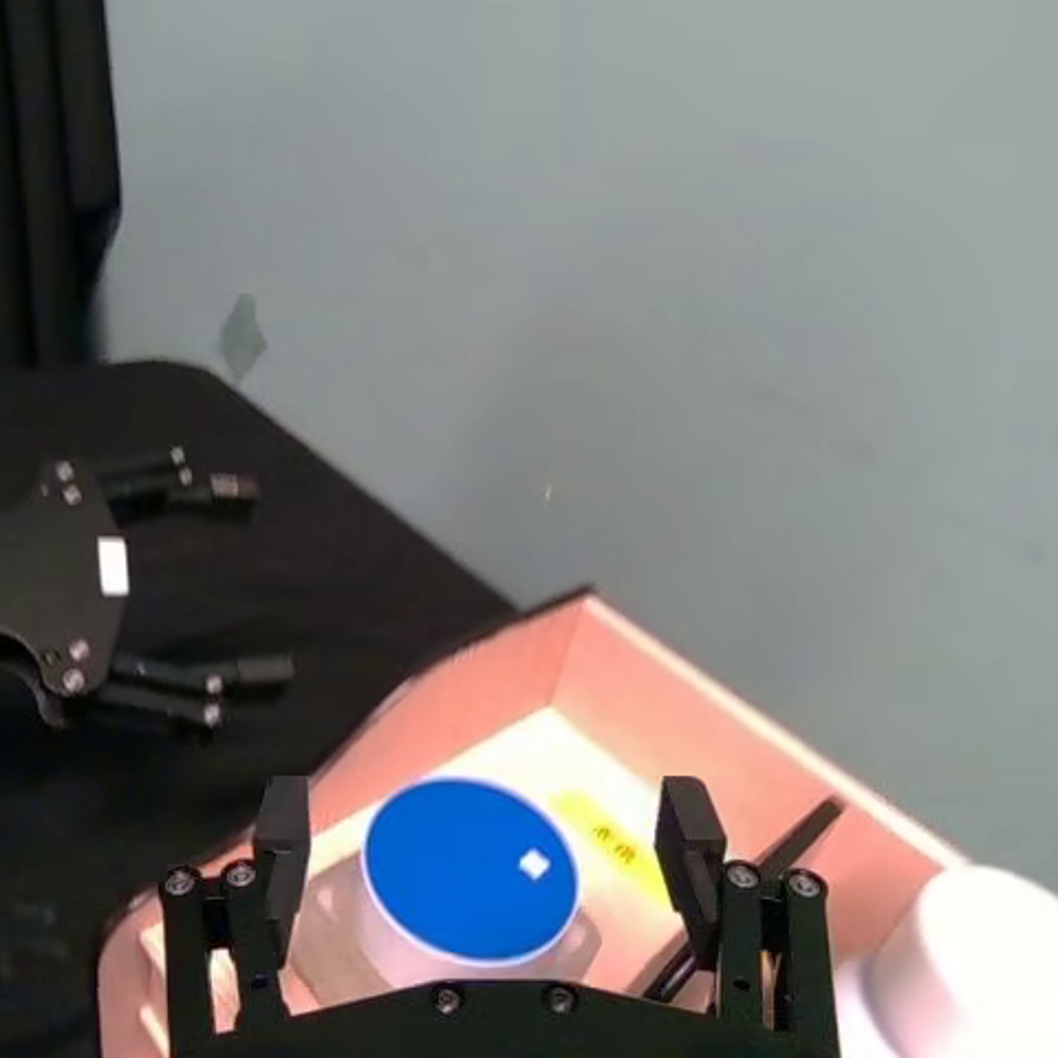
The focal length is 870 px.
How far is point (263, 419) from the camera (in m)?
0.701
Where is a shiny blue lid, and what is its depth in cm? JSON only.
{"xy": [468, 869], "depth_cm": 20.2}
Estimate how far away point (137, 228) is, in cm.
81.8
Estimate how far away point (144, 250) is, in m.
0.818
